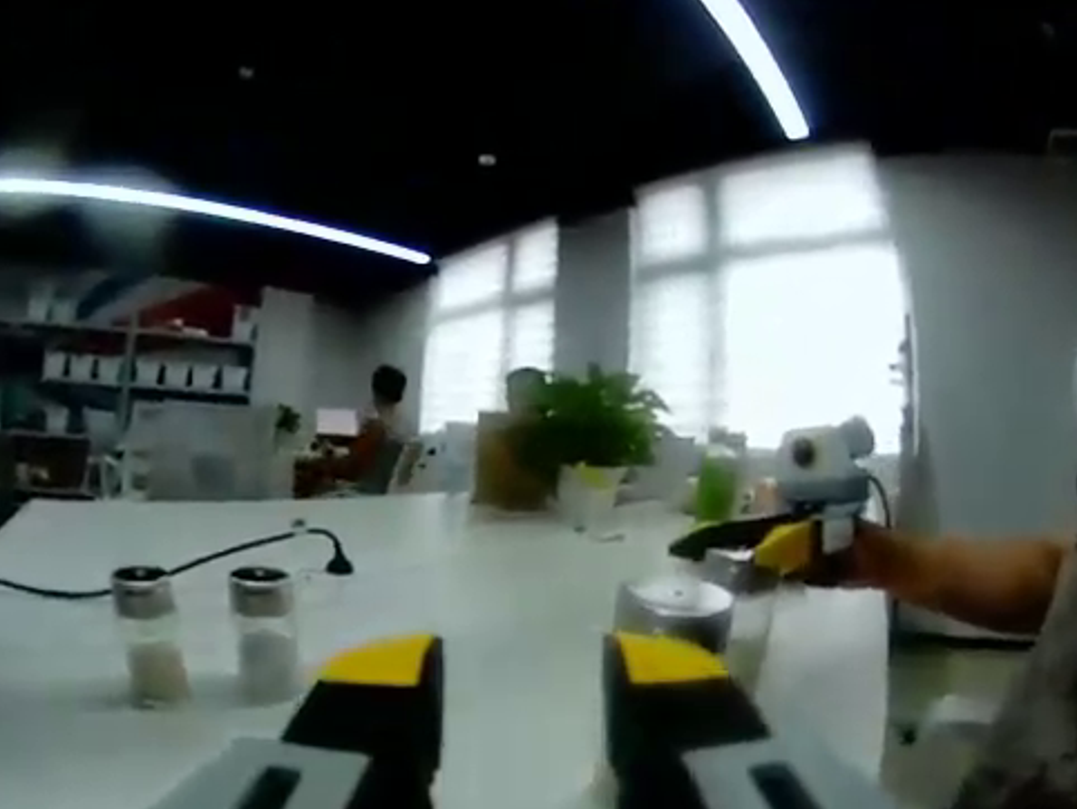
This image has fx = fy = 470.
To guide a person at the camera from the potted plant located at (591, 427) to the seasoning bottle located at (262, 595), do I say go left or right?
=> Left
If tape were laid horizontally from the left edge of the picture, which would it reach only using more tape, the seasoning bottle located at (262, 595) or the potted plant?
=> The potted plant
Judging sizes from this photo as if everything were the same distance away, would you overestimate or underestimate the size of the seasoning bottle located at (262, 595) relative to the potted plant?
=> Overestimate
If the potted plant were picked up and set down right beside the seasoning bottle located at (262, 595), would it have moved mostly toward the camera or away from the camera?
=> Toward the camera
